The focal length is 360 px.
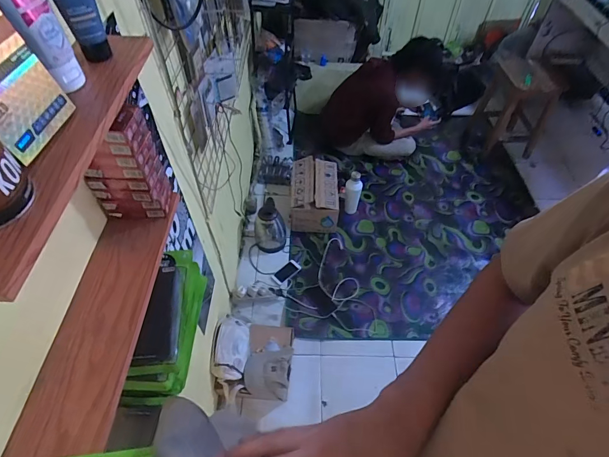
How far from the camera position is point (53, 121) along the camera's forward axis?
364 mm

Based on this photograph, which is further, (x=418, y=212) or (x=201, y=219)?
(x=418, y=212)

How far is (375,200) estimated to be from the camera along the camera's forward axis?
1.98 m

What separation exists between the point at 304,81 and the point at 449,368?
2.06m

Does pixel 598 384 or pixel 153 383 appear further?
pixel 153 383

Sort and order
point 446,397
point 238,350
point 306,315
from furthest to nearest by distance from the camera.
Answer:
point 306,315 > point 238,350 > point 446,397

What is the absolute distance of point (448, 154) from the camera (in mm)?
2274

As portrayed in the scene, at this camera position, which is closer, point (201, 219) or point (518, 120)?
point (201, 219)

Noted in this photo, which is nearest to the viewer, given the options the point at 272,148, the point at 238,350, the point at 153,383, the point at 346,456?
the point at 346,456

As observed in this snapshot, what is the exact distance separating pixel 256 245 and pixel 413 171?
1.11 m

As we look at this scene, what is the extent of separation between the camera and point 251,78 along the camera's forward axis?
1.82 m

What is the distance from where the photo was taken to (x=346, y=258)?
1723 mm

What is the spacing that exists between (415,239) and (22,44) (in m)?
1.73

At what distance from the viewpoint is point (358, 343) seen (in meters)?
1.46

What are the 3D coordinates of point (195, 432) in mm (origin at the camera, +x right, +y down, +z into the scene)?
(-93, 174, 304)

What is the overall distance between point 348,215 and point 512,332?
160.9 centimetres

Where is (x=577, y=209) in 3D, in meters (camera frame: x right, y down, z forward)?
(0.232, -0.016, 0.307)

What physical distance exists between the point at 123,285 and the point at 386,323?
4.045 ft

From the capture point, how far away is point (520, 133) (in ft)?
7.10

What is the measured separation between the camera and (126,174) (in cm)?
50.3

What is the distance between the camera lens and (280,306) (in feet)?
5.02

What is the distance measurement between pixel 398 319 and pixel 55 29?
4.822 feet

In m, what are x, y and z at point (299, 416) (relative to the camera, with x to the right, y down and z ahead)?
(-0.018, 0.668, 1.271)
